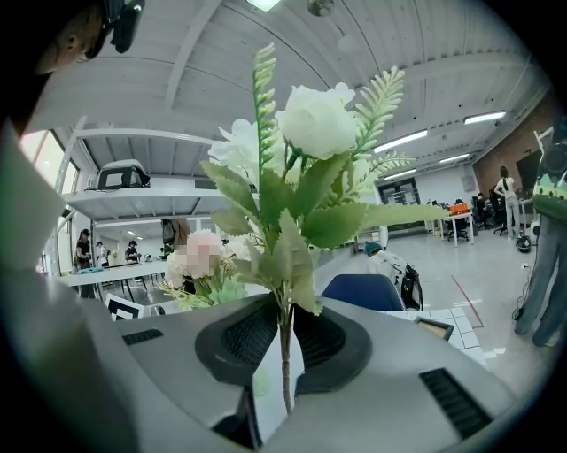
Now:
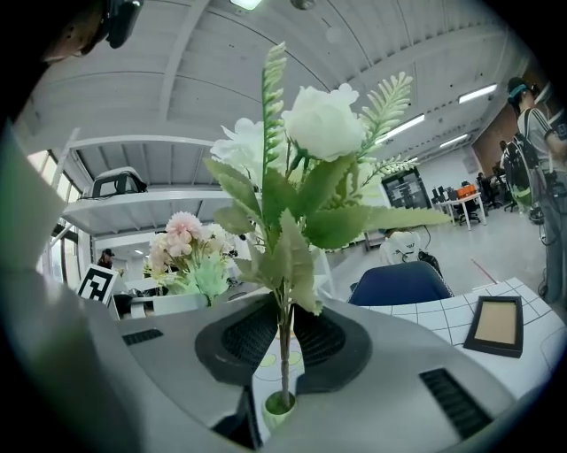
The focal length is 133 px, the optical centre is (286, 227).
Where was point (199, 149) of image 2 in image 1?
[201, 147]
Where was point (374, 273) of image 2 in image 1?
[342, 279]
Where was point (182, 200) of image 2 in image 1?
[182, 196]
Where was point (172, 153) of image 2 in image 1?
[175, 147]
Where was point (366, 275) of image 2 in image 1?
[335, 280]
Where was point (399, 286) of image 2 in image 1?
[359, 293]
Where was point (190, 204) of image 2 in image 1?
[189, 199]
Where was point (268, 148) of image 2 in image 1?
moved
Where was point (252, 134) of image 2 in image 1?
moved
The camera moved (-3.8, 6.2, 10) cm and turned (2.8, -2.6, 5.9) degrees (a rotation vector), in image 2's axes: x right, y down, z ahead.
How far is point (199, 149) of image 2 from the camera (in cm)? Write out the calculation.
In image 1: (201, 147)
Lens distortion: too large to triangulate
Depth ~ 82.4 cm
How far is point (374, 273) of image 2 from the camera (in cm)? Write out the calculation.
In image 1: (342, 279)
Lens distortion: too large to triangulate
Depth ~ 49.1 cm
